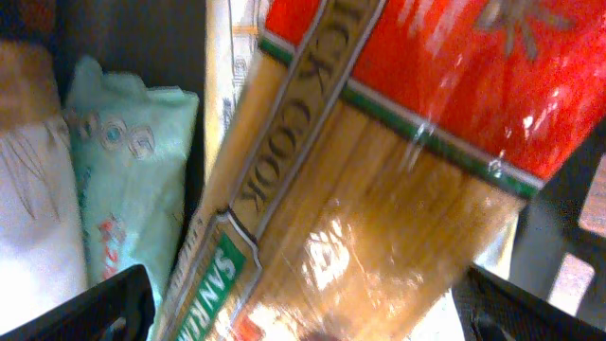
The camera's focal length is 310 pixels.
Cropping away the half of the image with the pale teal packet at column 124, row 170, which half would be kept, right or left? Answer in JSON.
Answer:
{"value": "right"}
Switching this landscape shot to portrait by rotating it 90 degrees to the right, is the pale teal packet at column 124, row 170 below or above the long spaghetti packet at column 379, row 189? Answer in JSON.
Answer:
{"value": "above"}
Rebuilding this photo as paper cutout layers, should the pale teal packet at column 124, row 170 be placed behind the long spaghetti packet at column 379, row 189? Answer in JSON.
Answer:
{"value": "yes"}
